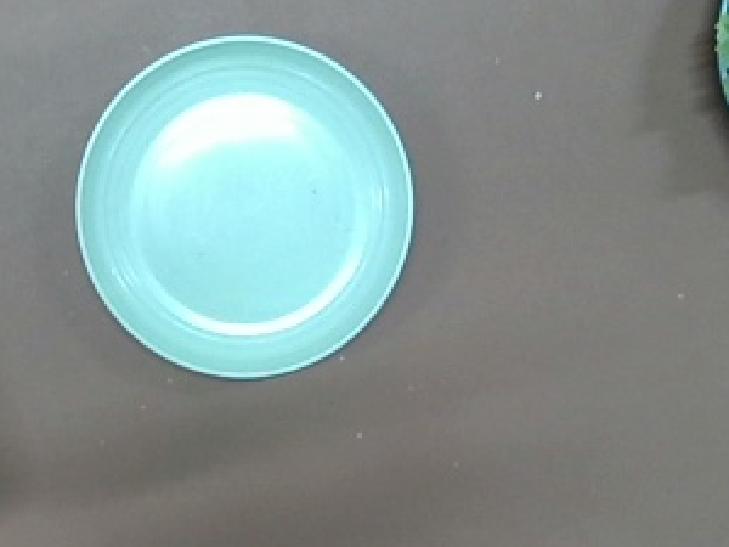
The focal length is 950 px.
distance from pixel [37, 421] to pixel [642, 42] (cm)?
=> approx. 43.9 centimetres
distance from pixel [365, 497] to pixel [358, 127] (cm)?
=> approx. 23.4 centimetres
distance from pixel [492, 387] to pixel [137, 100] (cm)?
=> approx. 28.4 centimetres
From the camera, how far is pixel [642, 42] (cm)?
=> approx. 61.3 centimetres
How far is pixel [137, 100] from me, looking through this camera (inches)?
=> approx. 21.7 inches
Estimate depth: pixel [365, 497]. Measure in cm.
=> approx. 61.1 centimetres
